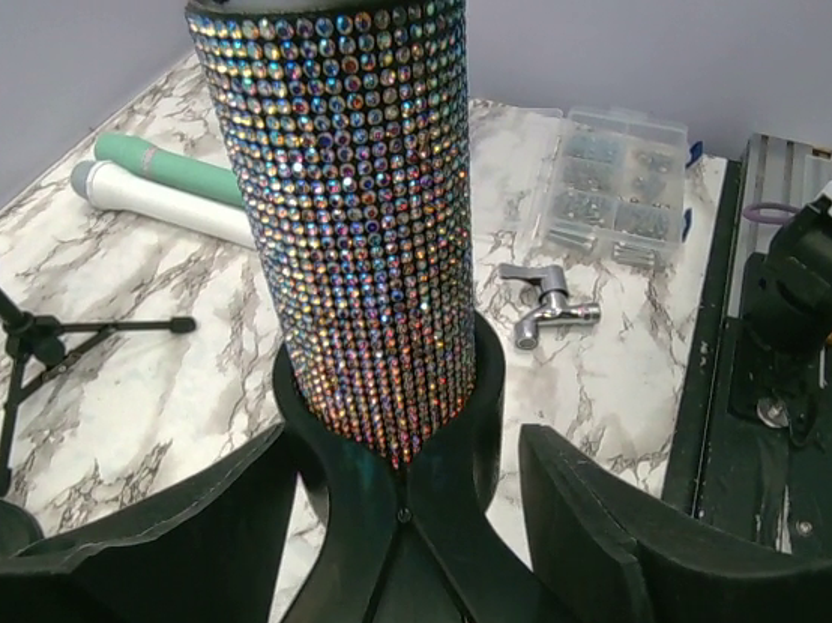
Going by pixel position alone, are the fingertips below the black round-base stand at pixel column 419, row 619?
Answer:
no
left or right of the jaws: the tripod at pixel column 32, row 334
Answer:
left
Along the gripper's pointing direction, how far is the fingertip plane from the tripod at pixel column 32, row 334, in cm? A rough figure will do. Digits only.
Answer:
23
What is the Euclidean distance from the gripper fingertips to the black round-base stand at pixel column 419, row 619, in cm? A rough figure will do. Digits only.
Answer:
6
